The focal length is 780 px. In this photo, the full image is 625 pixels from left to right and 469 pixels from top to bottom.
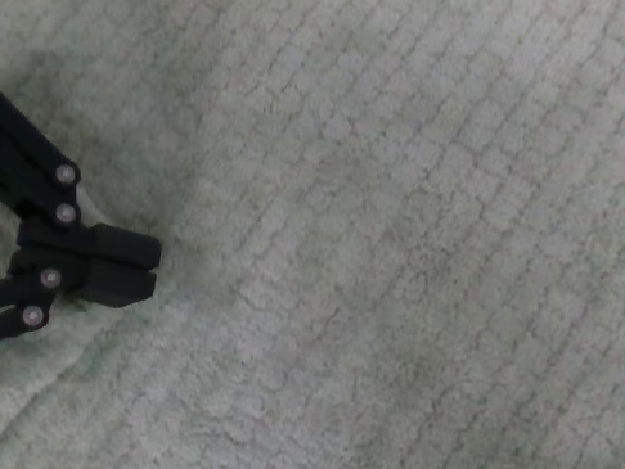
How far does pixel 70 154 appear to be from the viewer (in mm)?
240

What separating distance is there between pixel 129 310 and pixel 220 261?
29 millimetres

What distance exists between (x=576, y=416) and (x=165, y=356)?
107mm

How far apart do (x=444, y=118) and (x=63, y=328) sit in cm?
12.1

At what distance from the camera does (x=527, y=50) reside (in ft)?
0.737

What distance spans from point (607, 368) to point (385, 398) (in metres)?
0.055

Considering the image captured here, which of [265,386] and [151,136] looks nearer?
[265,386]

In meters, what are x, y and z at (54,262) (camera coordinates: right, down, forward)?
(-0.059, 0.007, 0.180)

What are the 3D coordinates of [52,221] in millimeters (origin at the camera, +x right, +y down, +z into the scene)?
(-59, -3, 177)

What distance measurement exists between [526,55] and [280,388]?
116mm

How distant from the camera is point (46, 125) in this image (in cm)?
24.5

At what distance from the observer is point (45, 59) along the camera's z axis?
0.255m

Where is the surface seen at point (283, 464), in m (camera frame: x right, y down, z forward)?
(-0.007, 0.058, 0.196)

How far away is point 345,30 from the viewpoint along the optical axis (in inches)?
9.37

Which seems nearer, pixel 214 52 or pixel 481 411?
pixel 481 411

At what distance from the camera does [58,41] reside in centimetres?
25.7

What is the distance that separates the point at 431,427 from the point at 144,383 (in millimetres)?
77

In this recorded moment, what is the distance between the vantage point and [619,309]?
0.195m

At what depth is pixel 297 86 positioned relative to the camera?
0.767 ft

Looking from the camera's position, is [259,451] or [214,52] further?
[214,52]

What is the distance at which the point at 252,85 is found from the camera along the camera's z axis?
0.237m
